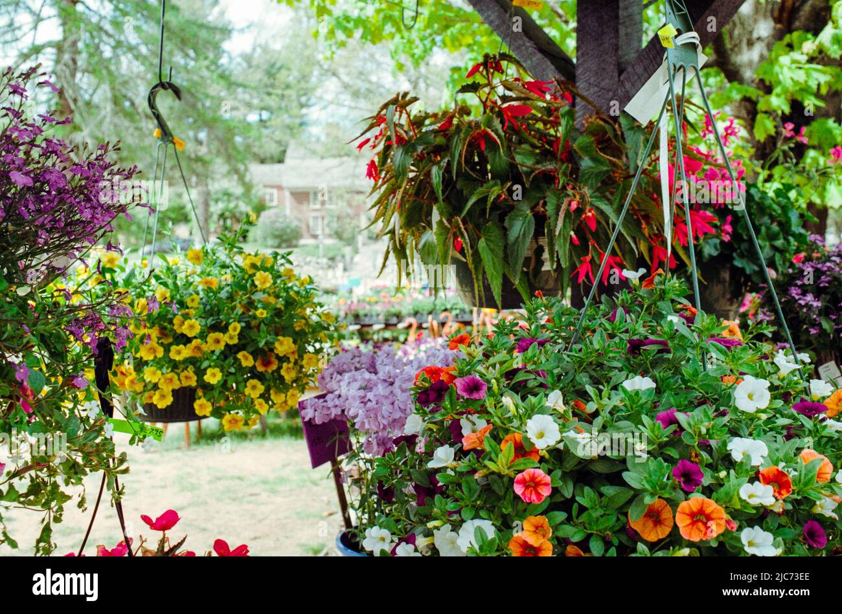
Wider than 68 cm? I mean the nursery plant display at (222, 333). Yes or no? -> No
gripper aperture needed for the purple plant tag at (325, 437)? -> 9 cm
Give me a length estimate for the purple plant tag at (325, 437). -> 13 cm
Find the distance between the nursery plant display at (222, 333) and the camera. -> 194 cm
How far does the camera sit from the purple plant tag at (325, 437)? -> 197 cm
